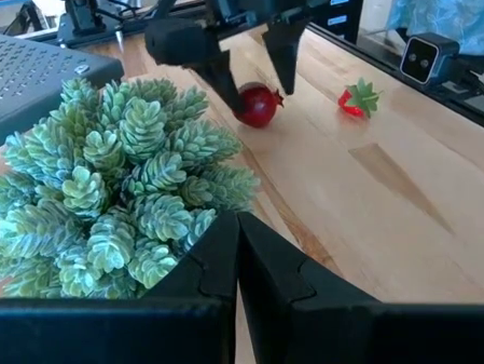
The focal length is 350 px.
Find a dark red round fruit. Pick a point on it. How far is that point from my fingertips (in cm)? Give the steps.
Where the fingertips would meet: at (236, 234), depth ≈ 11.0 cm
Dark red round fruit: at (262, 100), depth ≈ 38.3 cm
Forward = object depth − fingertip depth = 38.3 − 11.0 = 27.3 cm
Right of the fingertips ≈ 5.4 cm
Down from the fingertips ≈ -9.8 cm
Total distance = √(forward² + right² + down²) = √(27.3² + 5.4² + (-9.8)²) = 29.5 cm
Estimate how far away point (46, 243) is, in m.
0.146
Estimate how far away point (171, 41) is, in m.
0.308
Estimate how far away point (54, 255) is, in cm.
15.5
